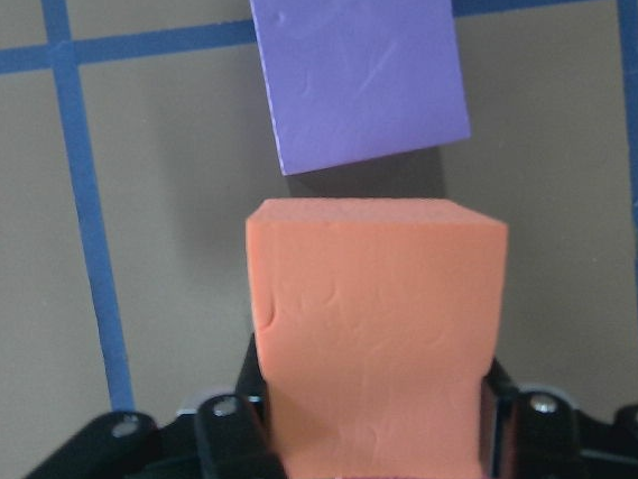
How far apart are point (563, 82) and point (168, 148) in real space, point to point?
A) 106.7 cm
B) 17.2 cm
C) 58.1 cm
D) 31.6 cm
B) 17.2 cm
camera to point (563, 82) distance pls
A) 98.2 cm
B) 46.8 cm
C) 22.3 cm
D) 206.1 cm
C) 22.3 cm
Which is the more faraway one, point (410, 429) or point (518, 307)?
A) point (410, 429)
B) point (518, 307)
B) point (518, 307)
Nearer to camera: point (416, 204), or point (67, 417)?
A) point (67, 417)
B) point (416, 204)
B) point (416, 204)
Measure how far point (416, 204) and point (146, 75) are from each other.
A) 27.1 cm
B) 7.3 cm
C) 14.0 cm
C) 14.0 cm
